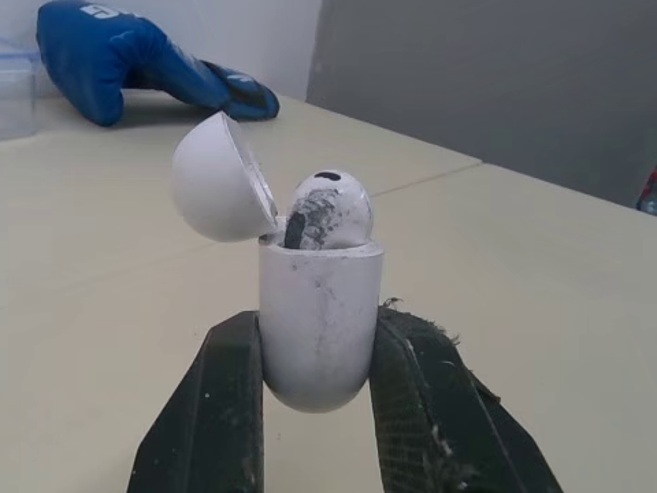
Query: x, y, z in cm of the lid relative to the camera (x forward, y right, z down)?
Result: (8.0, -0.7, -1.4)
Query: Locate the earbud in 3D relative to the camera. Output x, y, z in cm, where the axes are x forward, y right, z down.
Result: (8.1, 0.9, -1.1)
